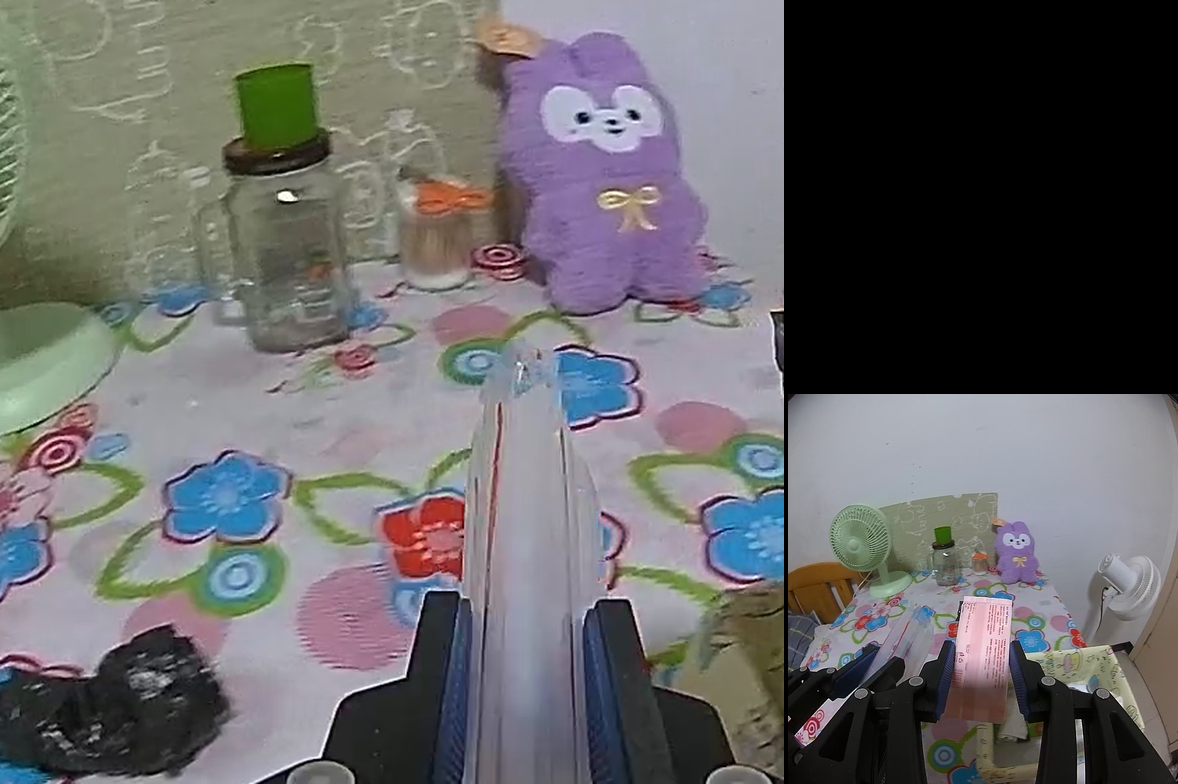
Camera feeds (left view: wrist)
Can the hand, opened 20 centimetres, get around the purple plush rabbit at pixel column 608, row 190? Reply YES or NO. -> YES
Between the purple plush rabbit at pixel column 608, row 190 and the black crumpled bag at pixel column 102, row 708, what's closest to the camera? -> the black crumpled bag
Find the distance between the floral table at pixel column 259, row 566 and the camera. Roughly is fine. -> about 40 centimetres
